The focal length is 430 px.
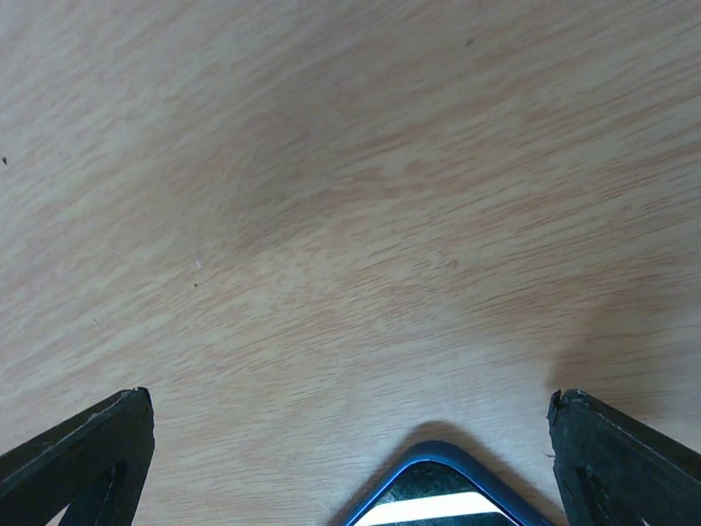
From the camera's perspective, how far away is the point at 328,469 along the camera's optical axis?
128 mm

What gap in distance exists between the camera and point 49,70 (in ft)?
0.436

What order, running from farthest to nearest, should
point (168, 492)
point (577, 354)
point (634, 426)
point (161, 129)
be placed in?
point (168, 492), point (161, 129), point (577, 354), point (634, 426)

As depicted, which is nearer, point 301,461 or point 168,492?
point 301,461

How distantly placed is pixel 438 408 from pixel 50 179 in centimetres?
14.3

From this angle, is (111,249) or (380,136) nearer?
(380,136)

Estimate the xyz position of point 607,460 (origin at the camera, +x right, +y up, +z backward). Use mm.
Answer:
(45, -35, -73)

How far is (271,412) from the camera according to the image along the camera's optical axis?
5.15 inches

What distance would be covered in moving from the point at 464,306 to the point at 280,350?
0.054 meters

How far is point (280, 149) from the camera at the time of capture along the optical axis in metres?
0.111

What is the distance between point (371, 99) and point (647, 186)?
6.0cm

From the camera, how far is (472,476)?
108 mm

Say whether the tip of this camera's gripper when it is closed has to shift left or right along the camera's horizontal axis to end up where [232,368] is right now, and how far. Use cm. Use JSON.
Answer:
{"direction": "left", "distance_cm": 3.6}

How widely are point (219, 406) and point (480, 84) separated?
11.9cm

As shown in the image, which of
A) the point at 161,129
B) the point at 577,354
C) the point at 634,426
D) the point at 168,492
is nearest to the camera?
the point at 634,426

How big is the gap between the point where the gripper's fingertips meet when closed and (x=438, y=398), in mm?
27

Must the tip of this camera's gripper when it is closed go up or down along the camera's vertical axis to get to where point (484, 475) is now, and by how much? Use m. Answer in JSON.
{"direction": "down", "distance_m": 0.021}

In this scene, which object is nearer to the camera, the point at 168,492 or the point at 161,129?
the point at 161,129

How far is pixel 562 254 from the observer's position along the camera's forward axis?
3.63 inches

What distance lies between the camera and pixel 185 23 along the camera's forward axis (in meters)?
0.112

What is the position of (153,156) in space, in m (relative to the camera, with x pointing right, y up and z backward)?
(-0.057, 0.030, -0.126)

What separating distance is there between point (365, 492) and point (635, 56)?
0.125 metres

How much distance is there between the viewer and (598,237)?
8.9 cm

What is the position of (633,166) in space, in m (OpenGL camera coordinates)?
(0.056, 0.019, -0.084)

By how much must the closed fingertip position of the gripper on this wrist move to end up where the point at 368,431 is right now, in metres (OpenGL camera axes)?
(0.005, -0.014, -0.024)

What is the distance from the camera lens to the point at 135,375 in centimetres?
14.9

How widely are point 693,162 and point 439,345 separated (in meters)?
0.064
